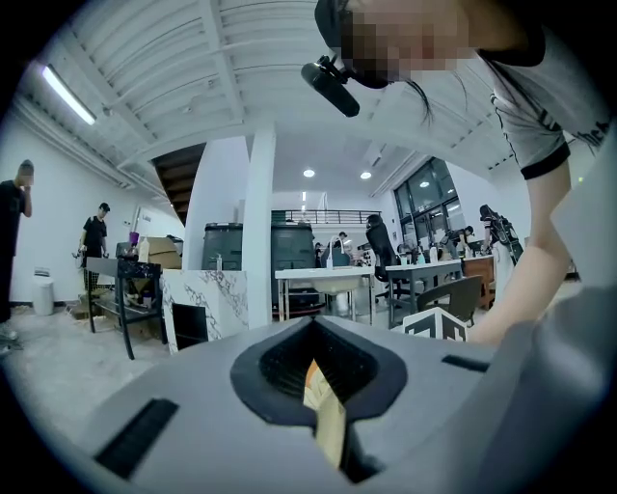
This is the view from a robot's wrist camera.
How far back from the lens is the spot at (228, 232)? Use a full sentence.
Along the camera's viewing axis, the spot at (228, 232) is 1.50 m out.
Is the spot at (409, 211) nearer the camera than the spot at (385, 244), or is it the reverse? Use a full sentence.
Of the spot at (385, 244) and the spot at (409, 211), the one nearer the lens is the spot at (385, 244).
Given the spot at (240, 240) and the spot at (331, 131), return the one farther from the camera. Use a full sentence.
Between the spot at (240, 240) and the spot at (331, 131), the one lying at greater depth is the spot at (331, 131).
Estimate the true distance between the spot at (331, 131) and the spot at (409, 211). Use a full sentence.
A straight line from the spot at (331, 131) to the spot at (409, 211) would be 5.90 m long.
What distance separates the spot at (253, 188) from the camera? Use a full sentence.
The camera sees the spot at (253, 188) at a depth of 1.30 m.
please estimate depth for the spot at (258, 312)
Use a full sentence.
In this image, the depth of the spot at (258, 312) is roughly 1.12 m.
